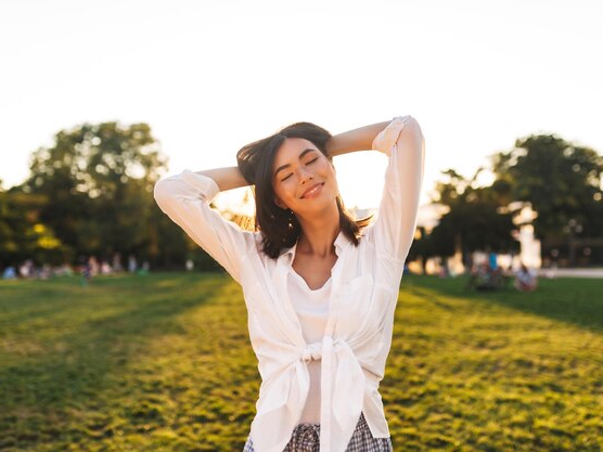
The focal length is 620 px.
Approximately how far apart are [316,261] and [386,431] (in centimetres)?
57

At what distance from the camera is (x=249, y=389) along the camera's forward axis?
6708 mm

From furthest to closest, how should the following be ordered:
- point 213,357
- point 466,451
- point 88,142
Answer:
point 88,142 > point 213,357 > point 466,451

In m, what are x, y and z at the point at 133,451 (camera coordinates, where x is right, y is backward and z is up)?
(-1.32, -4.93, -1.78)

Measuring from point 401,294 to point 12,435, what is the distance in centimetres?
1600

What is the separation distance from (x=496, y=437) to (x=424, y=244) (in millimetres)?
45370

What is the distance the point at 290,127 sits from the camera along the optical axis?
2096 millimetres

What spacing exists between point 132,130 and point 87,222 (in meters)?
8.55

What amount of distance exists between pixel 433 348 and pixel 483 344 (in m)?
0.89

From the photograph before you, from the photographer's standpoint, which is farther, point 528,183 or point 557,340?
point 528,183

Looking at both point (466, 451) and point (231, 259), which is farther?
point (466, 451)

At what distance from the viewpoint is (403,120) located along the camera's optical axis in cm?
200

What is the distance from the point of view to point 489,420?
5645 millimetres

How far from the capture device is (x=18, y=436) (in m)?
5.25

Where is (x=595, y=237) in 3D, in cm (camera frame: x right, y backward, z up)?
(2670, -5633, -108)

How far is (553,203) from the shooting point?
4799cm

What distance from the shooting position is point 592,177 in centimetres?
5064

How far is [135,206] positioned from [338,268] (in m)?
47.5

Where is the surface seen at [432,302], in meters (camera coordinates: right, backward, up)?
(3.61, -17.20, -2.13)

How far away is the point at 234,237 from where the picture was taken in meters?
2.00

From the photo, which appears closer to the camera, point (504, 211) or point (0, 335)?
point (0, 335)

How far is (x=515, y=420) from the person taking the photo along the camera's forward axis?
221 inches

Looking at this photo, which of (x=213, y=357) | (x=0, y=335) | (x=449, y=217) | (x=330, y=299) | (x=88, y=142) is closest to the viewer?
(x=330, y=299)
